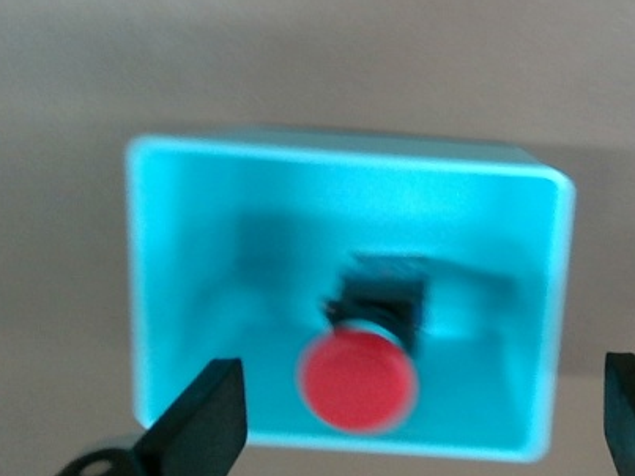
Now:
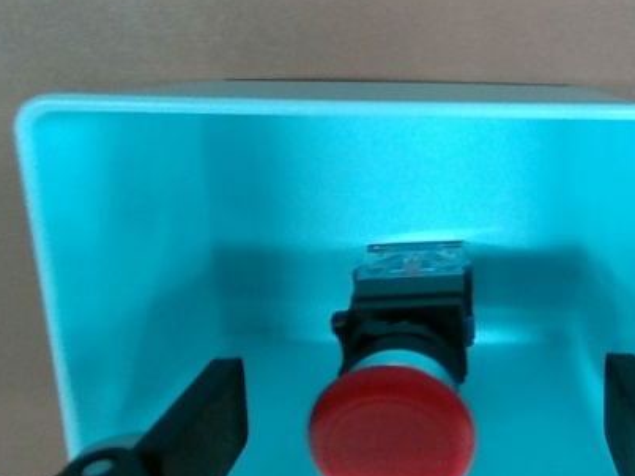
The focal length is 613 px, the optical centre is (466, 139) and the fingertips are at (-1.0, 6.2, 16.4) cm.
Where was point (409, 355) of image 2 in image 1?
[374, 328]
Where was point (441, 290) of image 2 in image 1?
[404, 290]
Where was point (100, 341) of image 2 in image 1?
[164, 311]
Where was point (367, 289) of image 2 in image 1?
[351, 285]
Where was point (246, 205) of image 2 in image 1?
[269, 221]
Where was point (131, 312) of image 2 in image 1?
[185, 294]
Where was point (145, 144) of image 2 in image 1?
[207, 175]
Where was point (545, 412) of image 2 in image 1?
[475, 385]
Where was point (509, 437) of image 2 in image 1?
[446, 400]
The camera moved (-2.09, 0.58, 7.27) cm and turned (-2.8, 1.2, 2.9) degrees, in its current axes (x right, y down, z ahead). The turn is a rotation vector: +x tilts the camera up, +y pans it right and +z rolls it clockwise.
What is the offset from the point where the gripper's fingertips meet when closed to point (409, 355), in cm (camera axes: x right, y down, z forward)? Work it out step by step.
Match in image 1: (374, 328)
Lens distortion: small
Without the rotation = (374, 328) rotated by (2.8, -1.2, -2.9) degrees = (371, 301)
Shift in y = 301 - 355 = -54 px
Pixels from centre = 301 - 139 = 162 px
Depth = (focal length * move down - pixels from centre * move ahead) / shift = (613 * 0.58 - 162 * 7.27) / (-54) = (355.54 - 1177.74) / (-54) = -822.2 / (-54) = 15.2 cm
Right of the camera = (x - centre x) * depth / focal length = (409 - 466) * 15.2 / 613 = -1.4 cm
Down from the camera = (y - centre y) * depth / focal length = (355 - 139) * 15.2 / 613 = 5.4 cm
Offset = (right, down, depth) - fingertips = (-1.4, 5.4, 15.2) - (-1.0, 6.2, 16.4) = (-0.4, -0.8, -1.2) cm
Between the fingers? yes
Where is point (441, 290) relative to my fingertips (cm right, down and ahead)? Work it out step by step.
Match in image 1: (404, 290)
Lens distortion: small
Without the rotation = (404, 290) rotated by (2.8, -1.2, -2.9) degrees = (399, 262)
Shift in x = 399 - 441 = -42 px
Pixels from centre = 399 - 466 = -67 px
Depth = (focal length * move right - pixels from centre * move ahead) / shift = (613 * (-2.09) - (-67) * 7.27) / (-42) = (-1281.17 - (-487.09)) / (-42) = -794.08 / (-42) = 18.9 cm
Right of the camera = (x - centre x) * depth / focal length = (441 - 466) * 18.9 / 613 = -0.8 cm
Down from the camera = (y - centre y) * depth / focal length = (290 - 139) * 18.9 / 613 = 4.7 cm
Offset = (right, down, depth) - fingertips = (-0.8, 4.7, 18.9) - (-1.0, 6.2, 16.4) = (0.2, -1.5, 2.5) cm
Between the fingers? no
